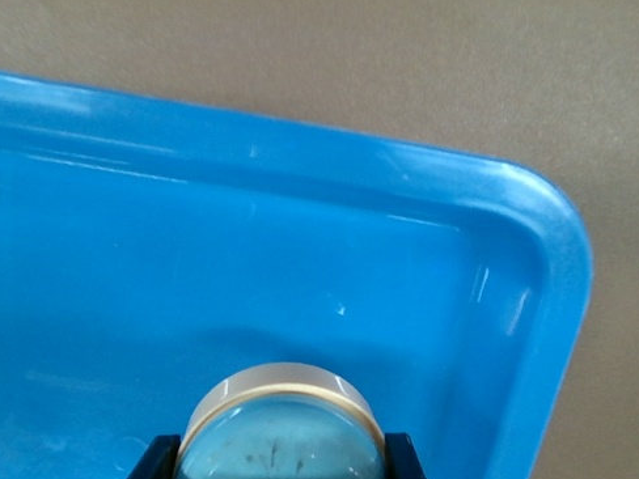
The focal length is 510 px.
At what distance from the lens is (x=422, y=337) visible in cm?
18.0

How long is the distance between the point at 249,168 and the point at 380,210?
0.162ft

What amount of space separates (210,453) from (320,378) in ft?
0.116

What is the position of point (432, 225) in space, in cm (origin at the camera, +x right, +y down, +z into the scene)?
(3.8, -0.4, 17.2)

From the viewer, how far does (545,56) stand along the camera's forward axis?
164 millimetres

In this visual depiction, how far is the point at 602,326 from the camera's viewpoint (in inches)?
7.24

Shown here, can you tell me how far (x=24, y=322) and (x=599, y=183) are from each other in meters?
0.208

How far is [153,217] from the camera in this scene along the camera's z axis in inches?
6.77

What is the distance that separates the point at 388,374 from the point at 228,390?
68 millimetres

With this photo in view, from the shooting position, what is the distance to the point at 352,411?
0.135 metres

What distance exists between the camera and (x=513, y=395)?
155 mm

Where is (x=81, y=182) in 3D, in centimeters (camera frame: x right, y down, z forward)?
(-8.0, -1.9, 17.0)

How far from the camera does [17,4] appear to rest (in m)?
0.160

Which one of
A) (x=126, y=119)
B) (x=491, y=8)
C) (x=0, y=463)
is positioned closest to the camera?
(x=126, y=119)

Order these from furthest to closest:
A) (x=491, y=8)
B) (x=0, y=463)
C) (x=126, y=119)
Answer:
(x=0, y=463) > (x=491, y=8) > (x=126, y=119)

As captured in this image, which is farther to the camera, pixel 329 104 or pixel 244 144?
pixel 329 104

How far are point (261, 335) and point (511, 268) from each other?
0.088 metres

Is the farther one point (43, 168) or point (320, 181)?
point (43, 168)

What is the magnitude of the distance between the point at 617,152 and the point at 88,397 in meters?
0.207

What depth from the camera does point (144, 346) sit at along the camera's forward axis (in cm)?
18.1

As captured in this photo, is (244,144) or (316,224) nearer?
(244,144)

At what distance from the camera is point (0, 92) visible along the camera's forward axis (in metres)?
0.135

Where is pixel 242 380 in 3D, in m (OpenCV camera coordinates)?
(-0.022, 0.040, 0.140)
